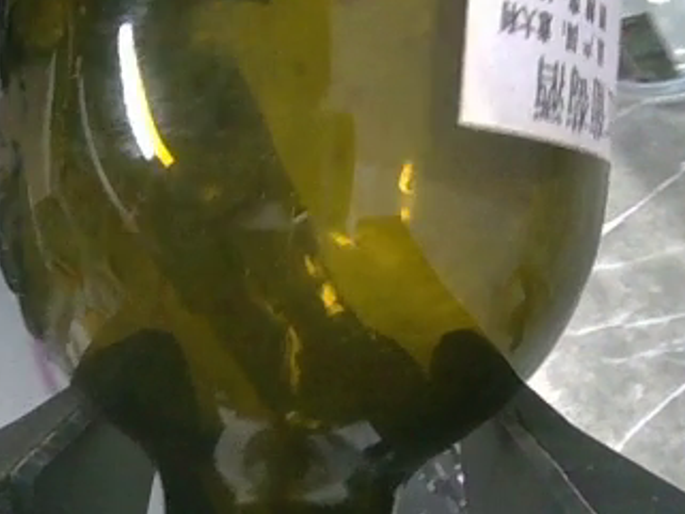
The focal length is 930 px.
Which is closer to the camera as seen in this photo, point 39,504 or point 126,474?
point 39,504

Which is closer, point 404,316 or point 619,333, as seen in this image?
point 404,316

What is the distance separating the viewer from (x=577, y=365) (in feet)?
1.453

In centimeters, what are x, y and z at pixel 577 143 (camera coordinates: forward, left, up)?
(10.8, -2.7, 1.3)

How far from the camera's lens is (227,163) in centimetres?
9.7

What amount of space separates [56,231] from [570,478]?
0.195ft

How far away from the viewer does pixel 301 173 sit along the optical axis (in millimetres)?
93

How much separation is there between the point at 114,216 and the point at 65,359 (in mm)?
18

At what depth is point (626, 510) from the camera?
0.080 metres

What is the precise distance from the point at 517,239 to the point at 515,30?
0.074 feet

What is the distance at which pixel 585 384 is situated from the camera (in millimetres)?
440

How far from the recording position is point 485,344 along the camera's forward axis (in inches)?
4.01

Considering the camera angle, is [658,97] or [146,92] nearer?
[146,92]

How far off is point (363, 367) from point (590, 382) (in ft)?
1.204

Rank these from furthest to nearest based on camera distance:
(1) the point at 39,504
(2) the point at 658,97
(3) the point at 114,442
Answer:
(2) the point at 658,97 → (3) the point at 114,442 → (1) the point at 39,504

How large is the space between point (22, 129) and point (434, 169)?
0.163 ft

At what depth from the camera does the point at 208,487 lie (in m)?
0.106

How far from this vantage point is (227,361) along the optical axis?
9.5cm

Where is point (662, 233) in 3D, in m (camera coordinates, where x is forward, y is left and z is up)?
(0.433, -0.150, 0.011)

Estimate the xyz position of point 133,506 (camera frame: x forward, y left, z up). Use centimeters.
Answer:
(13.3, 3.0, -3.6)

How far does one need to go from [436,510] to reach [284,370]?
15.48 inches

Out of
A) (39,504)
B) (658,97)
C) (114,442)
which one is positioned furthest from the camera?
(658,97)

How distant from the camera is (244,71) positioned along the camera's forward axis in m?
0.097
